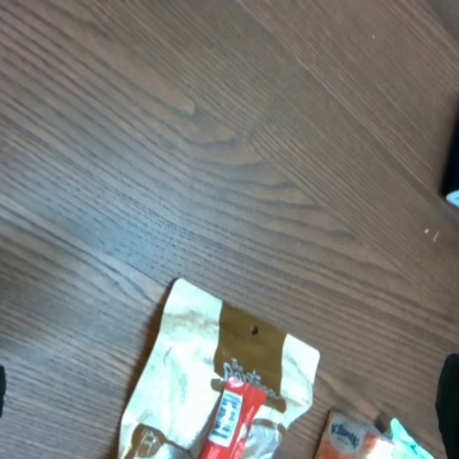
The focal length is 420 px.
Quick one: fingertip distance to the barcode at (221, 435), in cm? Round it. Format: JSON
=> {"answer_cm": 20}
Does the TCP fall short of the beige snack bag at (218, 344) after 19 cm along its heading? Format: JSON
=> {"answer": false}
